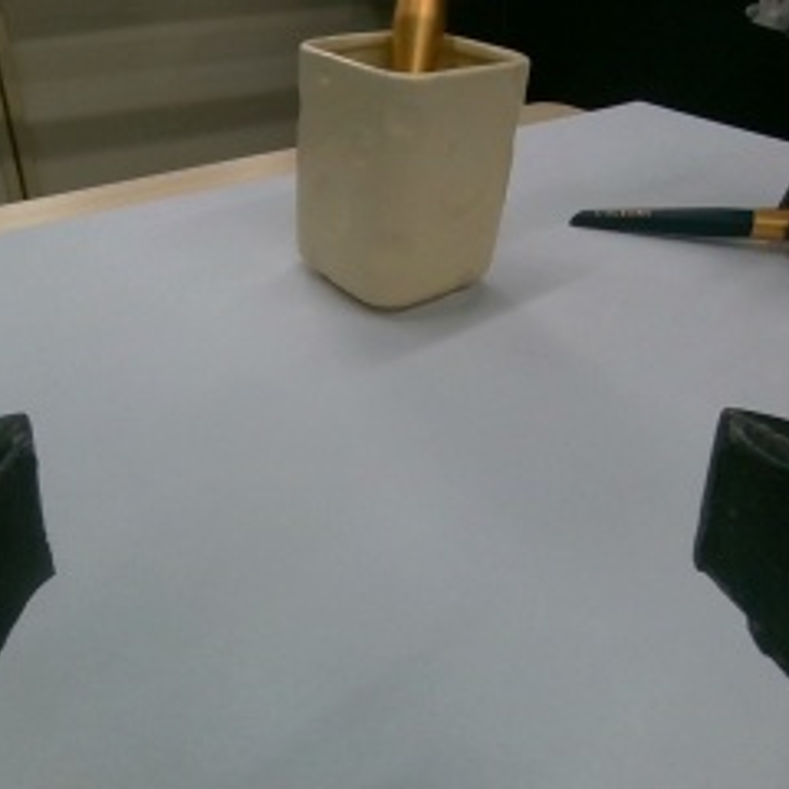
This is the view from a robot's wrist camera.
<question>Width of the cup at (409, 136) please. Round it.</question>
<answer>I'd estimate 10 centimeters.</answer>
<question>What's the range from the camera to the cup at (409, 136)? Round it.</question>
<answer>I'd say 29 centimeters.</answer>
